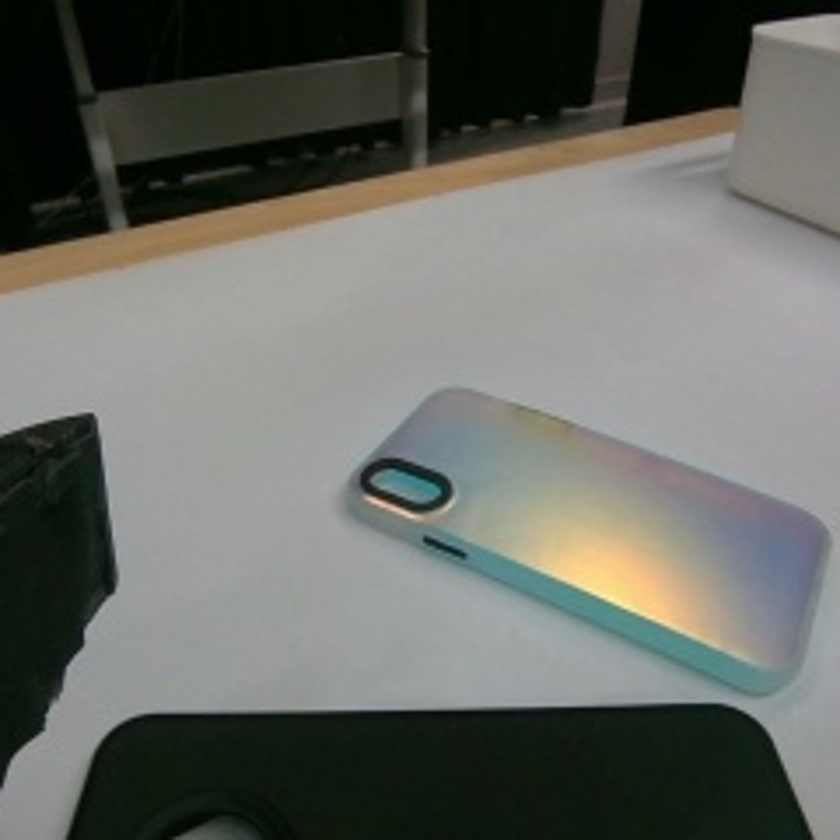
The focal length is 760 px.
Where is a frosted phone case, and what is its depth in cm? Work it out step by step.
Location: (638, 540)
Opposite edges: (397, 433), (810, 616)
Size in the image = √((810 − 397)² + (616 − 433)²) = 452 px
Real size ≈ 14.4 cm
Depth = focal length × real size / size in the image = 760 × 14.4 / 452 = 24.2 cm
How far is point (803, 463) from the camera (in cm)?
27.9
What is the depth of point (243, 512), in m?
0.259
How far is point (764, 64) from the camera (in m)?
0.430
